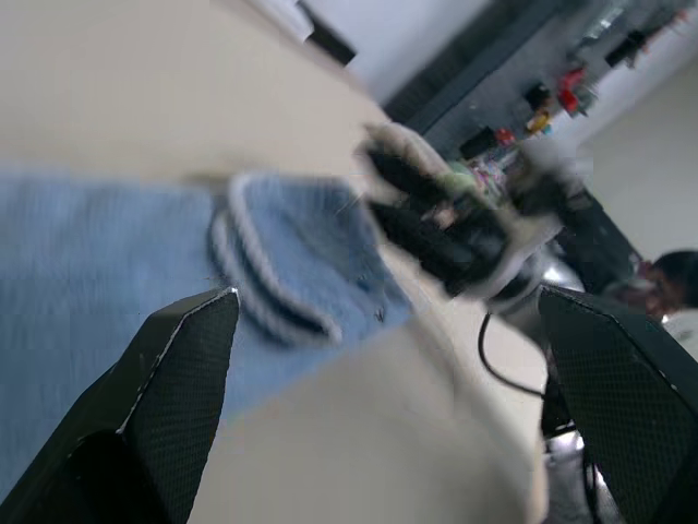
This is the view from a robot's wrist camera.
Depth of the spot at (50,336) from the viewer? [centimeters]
About 12.5 cm.

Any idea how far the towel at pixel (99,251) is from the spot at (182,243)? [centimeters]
About 4.0 cm.

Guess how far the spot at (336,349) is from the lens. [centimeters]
About 24.9 cm.

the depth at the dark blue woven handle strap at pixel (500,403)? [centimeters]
Dark blue woven handle strap not found.

